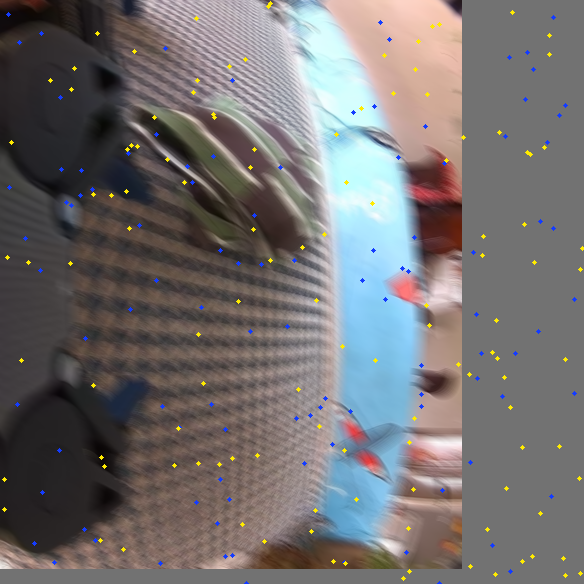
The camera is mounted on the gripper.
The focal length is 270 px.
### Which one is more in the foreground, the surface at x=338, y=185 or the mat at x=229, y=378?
the mat at x=229, y=378

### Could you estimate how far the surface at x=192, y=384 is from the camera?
about 24.6 cm

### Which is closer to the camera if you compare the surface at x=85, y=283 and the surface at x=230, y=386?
the surface at x=85, y=283

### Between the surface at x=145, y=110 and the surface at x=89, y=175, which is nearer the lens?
the surface at x=89, y=175

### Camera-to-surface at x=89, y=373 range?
about 17.6 cm

